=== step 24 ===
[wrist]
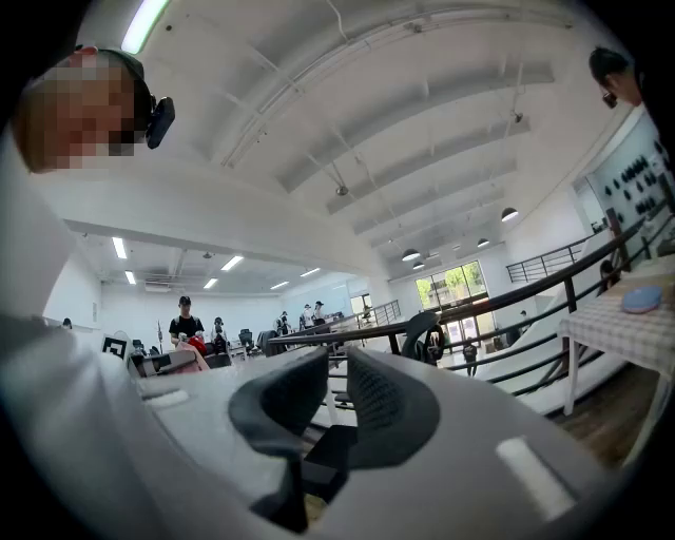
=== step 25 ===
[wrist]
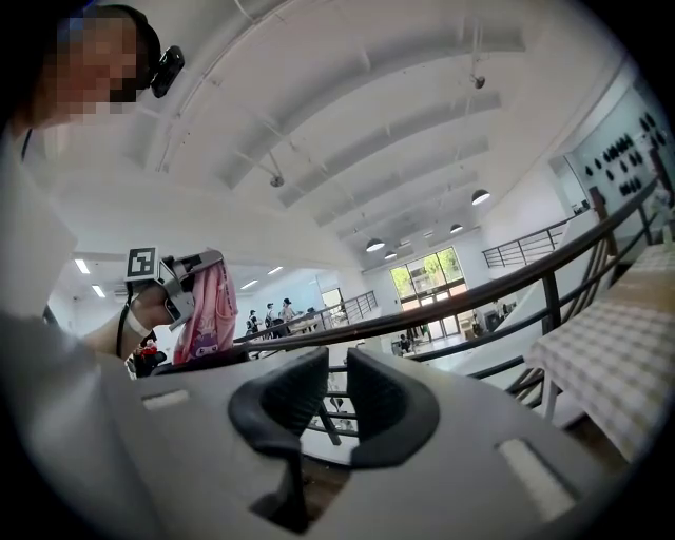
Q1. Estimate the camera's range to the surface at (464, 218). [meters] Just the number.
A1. 5.9

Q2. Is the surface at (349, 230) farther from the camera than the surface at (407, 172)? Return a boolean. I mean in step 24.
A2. True

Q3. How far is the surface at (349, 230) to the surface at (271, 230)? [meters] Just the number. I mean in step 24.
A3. 3.3

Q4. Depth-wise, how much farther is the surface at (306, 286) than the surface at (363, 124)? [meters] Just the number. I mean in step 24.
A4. 5.1

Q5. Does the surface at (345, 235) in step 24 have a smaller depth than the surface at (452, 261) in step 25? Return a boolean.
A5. True

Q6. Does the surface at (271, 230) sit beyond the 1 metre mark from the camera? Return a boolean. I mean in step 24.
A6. True

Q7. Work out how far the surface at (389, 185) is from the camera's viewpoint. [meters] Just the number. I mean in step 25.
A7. 4.3

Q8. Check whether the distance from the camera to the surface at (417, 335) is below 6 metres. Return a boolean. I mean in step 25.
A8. False

